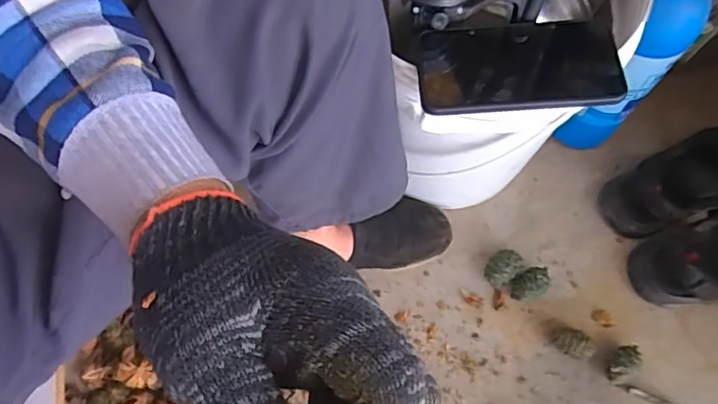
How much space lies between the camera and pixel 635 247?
76.4 cm

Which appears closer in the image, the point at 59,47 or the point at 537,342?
the point at 59,47

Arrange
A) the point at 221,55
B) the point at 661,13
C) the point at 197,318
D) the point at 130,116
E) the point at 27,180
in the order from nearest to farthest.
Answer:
the point at 197,318
the point at 130,116
the point at 221,55
the point at 27,180
the point at 661,13

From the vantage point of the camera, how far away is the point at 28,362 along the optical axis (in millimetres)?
406

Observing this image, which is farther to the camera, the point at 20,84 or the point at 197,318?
the point at 20,84

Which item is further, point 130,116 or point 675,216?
point 675,216

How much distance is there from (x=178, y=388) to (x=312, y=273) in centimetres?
6.0

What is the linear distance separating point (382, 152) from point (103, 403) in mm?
474

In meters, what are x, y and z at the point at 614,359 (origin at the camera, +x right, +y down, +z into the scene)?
(0.317, 0.196, 0.699)

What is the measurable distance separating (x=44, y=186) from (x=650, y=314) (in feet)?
2.311

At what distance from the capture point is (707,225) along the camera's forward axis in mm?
720

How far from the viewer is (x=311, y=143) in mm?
410

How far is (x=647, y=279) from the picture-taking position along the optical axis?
72.5 centimetres

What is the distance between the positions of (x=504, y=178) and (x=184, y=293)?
1.808ft

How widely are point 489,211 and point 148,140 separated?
61.2 cm

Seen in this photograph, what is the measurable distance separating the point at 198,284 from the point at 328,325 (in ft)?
0.171

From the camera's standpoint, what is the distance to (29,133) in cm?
26.8

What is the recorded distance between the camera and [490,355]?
2.378 feet

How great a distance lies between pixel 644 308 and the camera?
28.86 inches

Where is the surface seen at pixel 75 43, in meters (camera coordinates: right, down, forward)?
(-0.133, -0.074, 0.264)

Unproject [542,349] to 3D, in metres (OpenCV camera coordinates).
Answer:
(0.236, 0.190, 0.725)

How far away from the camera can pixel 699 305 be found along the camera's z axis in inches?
28.73

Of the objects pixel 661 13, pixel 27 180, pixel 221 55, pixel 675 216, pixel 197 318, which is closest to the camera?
pixel 197 318
